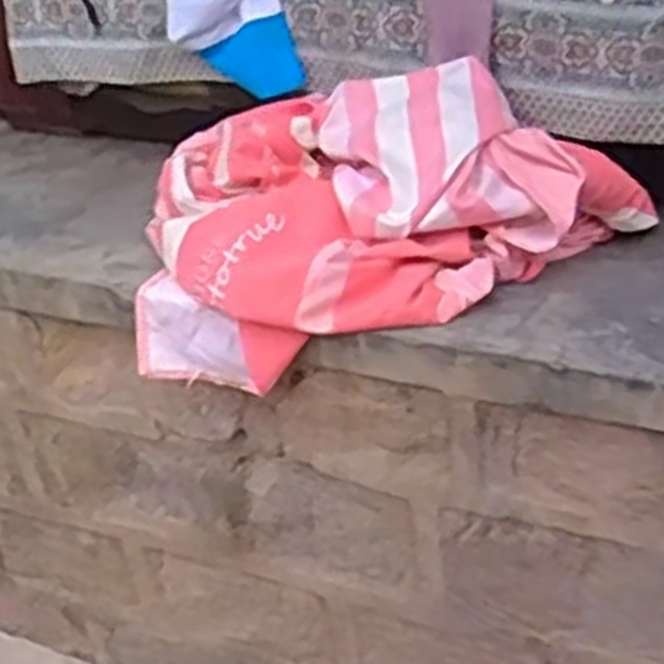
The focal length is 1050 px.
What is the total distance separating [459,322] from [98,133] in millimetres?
899

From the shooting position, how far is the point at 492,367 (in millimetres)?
1117

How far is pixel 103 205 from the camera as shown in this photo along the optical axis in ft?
5.199

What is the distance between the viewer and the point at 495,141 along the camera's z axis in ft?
4.083

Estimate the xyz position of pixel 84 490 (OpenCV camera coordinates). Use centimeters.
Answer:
(-37.0, 23.8, 160.1)

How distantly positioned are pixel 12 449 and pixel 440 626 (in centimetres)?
71.3

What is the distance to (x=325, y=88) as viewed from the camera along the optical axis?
1.495 m

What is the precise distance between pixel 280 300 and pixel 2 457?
2.194ft

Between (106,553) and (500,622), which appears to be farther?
(106,553)

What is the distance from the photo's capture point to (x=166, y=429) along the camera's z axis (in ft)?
4.743

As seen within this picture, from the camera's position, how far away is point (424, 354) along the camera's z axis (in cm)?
115.3

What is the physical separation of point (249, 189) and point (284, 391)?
26.3 centimetres

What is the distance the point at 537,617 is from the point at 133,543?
656 mm

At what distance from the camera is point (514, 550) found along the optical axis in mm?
1251

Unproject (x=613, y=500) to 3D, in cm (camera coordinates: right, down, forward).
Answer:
(31.3, 18.8, 114.0)

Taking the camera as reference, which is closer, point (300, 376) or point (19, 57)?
point (300, 376)

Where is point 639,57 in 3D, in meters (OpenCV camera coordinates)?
(0.375, -0.334, 1.265)

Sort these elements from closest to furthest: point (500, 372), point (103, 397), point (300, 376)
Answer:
1. point (500, 372)
2. point (300, 376)
3. point (103, 397)

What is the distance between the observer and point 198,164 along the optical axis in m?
1.424

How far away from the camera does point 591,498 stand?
3.790 ft

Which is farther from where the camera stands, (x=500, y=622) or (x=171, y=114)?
(x=171, y=114)

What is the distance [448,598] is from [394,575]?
81mm

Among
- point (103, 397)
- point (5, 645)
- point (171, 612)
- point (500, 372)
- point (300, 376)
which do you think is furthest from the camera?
point (5, 645)
